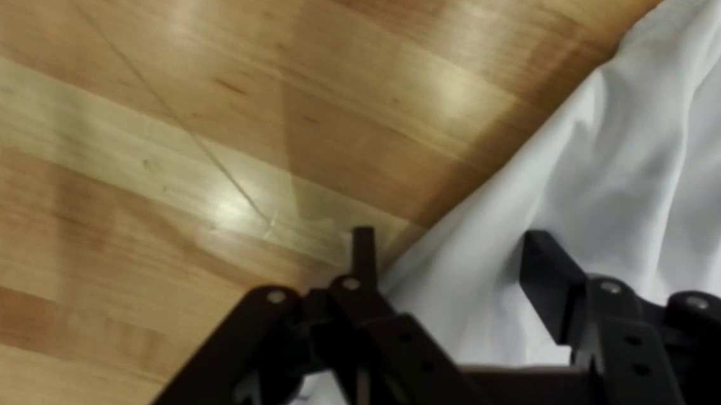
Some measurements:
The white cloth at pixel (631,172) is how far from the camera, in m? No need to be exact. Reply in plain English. The camera sees the white cloth at pixel (631,172) at a depth of 0.15 m.
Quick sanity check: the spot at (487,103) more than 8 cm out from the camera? Yes.
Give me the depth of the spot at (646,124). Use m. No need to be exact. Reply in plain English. The spot at (646,124) lies at roughly 0.14 m from the camera.
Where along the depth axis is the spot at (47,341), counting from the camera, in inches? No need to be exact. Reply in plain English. The spot at (47,341) appears at a camera distance of 7 in.
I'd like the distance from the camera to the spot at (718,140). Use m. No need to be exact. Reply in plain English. Relative to the camera, the spot at (718,140) sits at a depth of 0.15 m.
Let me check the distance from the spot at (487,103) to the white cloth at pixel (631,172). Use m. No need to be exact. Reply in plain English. Going straight from the spot at (487,103) to the white cloth at pixel (631,172) covers 0.05 m.
